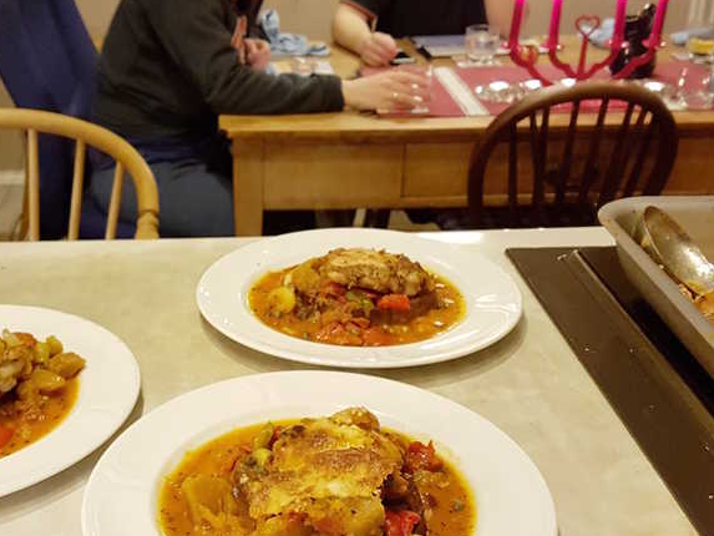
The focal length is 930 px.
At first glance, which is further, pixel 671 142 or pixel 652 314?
pixel 671 142

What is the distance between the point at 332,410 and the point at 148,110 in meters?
1.74

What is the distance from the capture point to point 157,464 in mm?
847

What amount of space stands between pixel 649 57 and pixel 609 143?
0.35 meters

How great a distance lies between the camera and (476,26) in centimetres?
281

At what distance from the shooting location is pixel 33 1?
2.48 metres

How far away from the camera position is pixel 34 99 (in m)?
2.34

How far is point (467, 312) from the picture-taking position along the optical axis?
3.80 feet

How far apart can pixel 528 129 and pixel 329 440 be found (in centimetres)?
161

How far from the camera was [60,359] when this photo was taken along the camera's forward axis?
982mm

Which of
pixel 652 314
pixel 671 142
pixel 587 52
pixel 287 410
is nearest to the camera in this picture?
pixel 287 410

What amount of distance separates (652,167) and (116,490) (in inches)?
75.4

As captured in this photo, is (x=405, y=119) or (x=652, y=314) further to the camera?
(x=405, y=119)

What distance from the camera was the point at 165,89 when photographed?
2469 mm

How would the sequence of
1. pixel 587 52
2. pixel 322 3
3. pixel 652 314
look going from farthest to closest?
pixel 322 3, pixel 587 52, pixel 652 314

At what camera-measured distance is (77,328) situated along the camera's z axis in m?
1.06

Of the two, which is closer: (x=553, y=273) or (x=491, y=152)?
(x=553, y=273)

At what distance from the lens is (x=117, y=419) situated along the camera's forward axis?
2.97 feet

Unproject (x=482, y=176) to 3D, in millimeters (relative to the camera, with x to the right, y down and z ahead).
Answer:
(284, -208, 2125)

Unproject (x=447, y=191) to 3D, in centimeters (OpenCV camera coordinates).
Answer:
(23, -19, 234)

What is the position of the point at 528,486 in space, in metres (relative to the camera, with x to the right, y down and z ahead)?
(0.15, 0.19, 0.84)

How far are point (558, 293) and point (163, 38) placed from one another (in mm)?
1493

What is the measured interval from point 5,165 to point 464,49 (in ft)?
7.10
